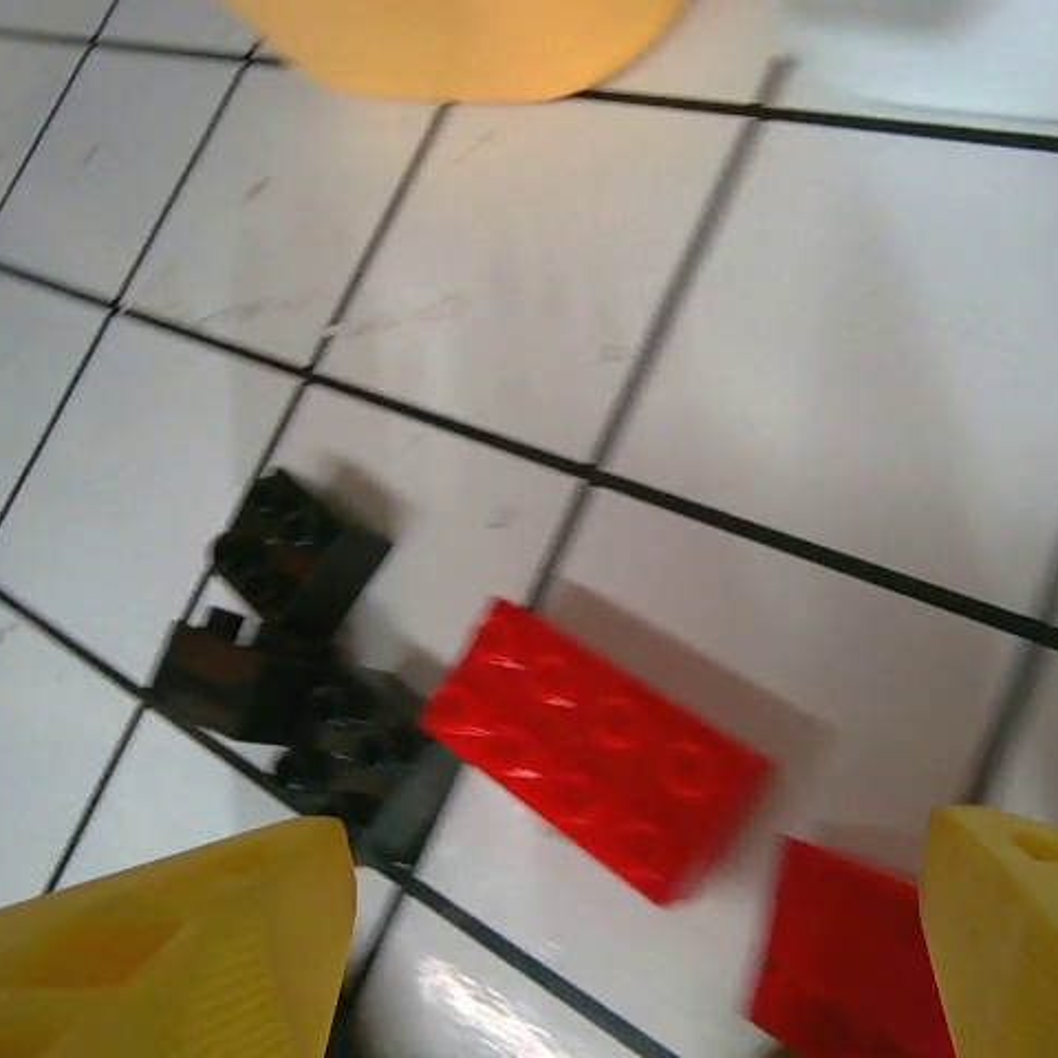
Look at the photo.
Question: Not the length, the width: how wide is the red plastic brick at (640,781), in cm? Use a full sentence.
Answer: The physical width of the red plastic brick at (640,781) comes out to 3.0 cm.

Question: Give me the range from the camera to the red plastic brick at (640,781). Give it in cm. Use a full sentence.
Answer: Along the camera's viewing axis, the red plastic brick at (640,781) is 15.6 cm out.

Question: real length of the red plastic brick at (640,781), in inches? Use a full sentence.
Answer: The true length of the red plastic brick at (640,781), not its pixel size, is 2.5 in.

